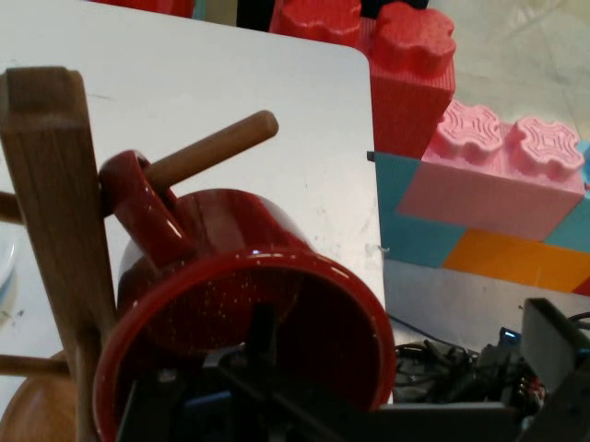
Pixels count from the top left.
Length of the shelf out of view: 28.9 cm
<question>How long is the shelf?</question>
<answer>28.9 cm</answer>
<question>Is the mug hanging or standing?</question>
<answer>Hanging from a wooden peg</answer>
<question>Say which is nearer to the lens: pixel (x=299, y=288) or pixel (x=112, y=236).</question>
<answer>pixel (x=299, y=288)</answer>
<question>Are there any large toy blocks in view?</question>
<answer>Yes, there are large toy blocks beside the table.</answer>
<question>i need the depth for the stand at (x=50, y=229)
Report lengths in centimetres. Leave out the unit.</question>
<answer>16.8</answer>
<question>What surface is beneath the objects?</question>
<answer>A white tabletop</answer>
